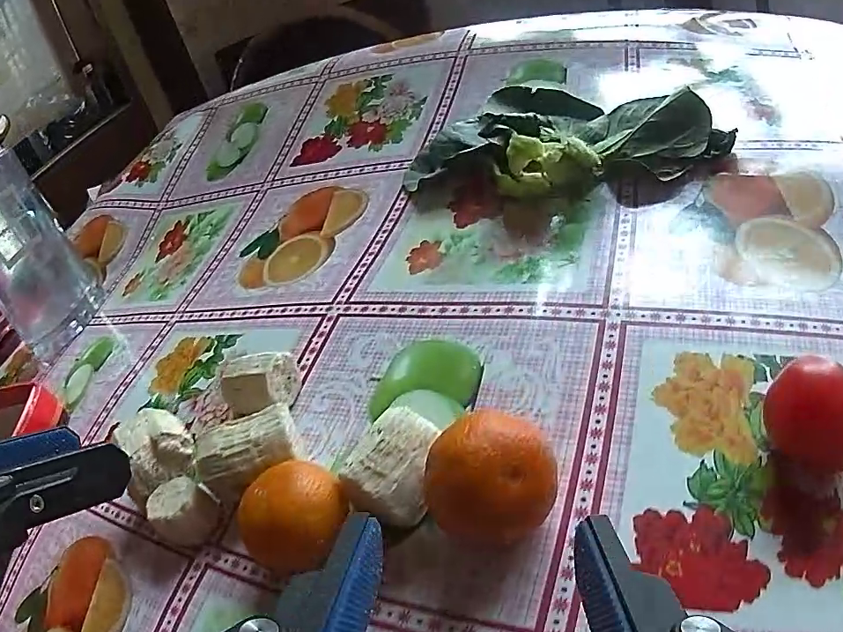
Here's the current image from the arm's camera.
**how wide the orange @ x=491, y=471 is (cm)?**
3.4 cm

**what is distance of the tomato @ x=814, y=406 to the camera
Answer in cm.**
12.5 cm

